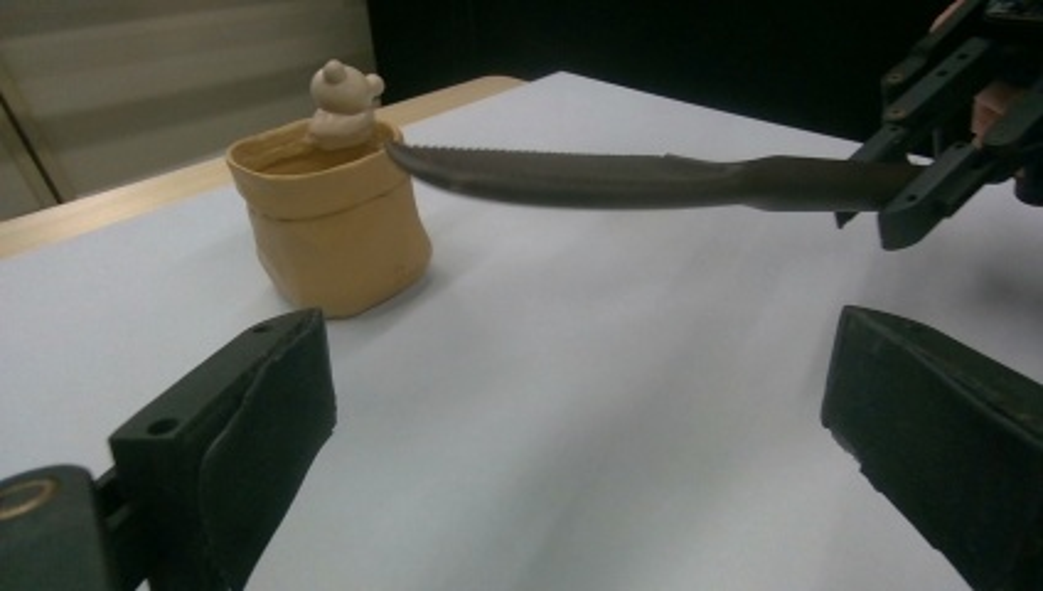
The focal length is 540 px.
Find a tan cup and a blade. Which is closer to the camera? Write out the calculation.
Tan cup: at (343, 240), depth ~ 23.6 cm
Blade: at (781, 183), depth ~ 17.3 cm
Depths: 17.3 < 23.6
Answer: blade
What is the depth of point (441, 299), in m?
0.28
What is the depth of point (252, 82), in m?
1.44
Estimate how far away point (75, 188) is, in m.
1.21
